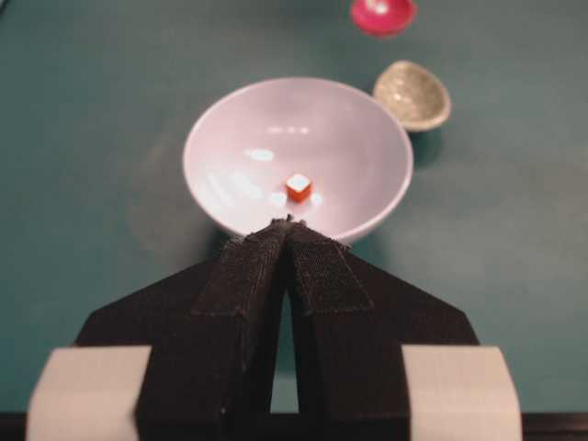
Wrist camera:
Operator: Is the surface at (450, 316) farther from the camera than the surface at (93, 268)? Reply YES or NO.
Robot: NO
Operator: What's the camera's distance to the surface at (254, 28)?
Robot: 20.0 inches
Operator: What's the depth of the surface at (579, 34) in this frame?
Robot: 19.6 inches
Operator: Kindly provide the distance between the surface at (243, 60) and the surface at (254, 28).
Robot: 1.8 inches
